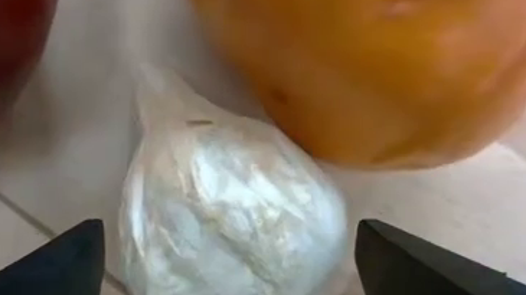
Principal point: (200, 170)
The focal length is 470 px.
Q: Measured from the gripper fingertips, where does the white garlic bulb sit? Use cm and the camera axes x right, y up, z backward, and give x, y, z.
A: (-0.5, 0.9, 3.2)
